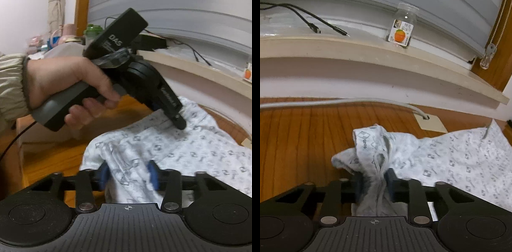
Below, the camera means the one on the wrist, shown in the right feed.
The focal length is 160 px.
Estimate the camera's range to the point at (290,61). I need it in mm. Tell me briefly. Roughly 194 millimeters from the viewpoint.
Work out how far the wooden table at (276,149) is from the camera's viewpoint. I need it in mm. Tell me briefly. Roughly 148 millimeters from the viewpoint.
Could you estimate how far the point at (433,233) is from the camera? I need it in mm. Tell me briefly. Roughly 48 millimeters.
